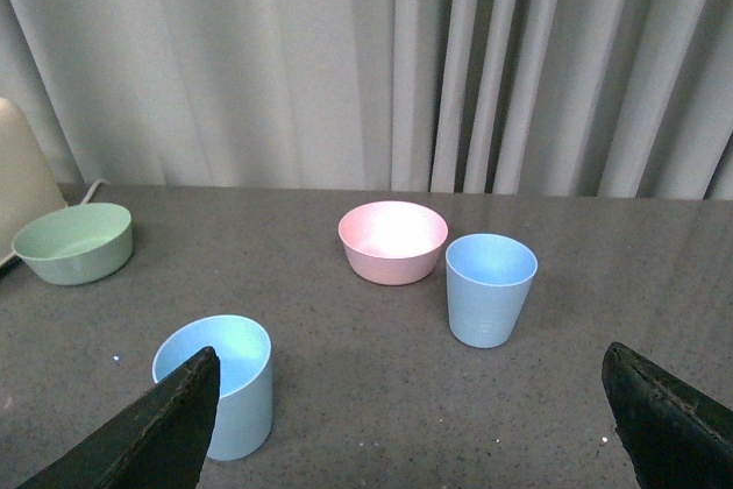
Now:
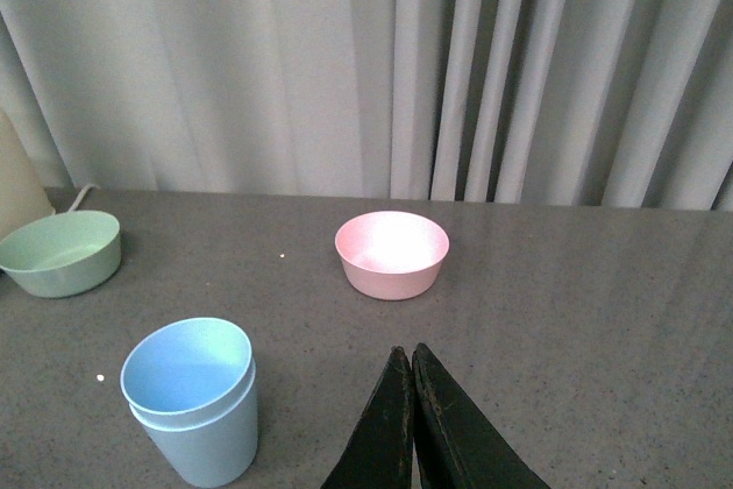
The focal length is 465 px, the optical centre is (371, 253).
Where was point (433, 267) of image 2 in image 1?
[432, 253]
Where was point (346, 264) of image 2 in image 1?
[349, 252]
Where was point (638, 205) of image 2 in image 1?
[632, 195]
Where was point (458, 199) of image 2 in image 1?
[458, 191]
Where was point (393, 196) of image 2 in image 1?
[394, 188]
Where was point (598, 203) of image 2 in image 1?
[594, 193]
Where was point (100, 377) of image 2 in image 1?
[116, 358]
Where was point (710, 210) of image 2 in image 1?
[703, 199]
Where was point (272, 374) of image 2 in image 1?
[280, 353]
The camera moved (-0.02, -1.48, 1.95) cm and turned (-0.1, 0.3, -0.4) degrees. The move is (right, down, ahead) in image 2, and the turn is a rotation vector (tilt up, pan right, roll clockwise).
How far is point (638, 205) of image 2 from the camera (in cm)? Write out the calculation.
Match in image 1: (632, 195)
Lens distortion: small
Without the rotation = (632, 195) rotated by (0.1, -0.3, 0.4) degrees = (629, 196)
Shift in x = 629 - 638 = -9 px, too small to triangulate
Depth: about 65.3 cm
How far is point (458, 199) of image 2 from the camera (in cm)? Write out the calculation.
Match in image 1: (458, 191)
Lens distortion: small
Without the rotation = (458, 191) rotated by (0.1, -0.3, 0.4) degrees = (456, 191)
Shift in y = 191 - 199 = -8 px, too small to triangulate
Depth: about 68.4 cm
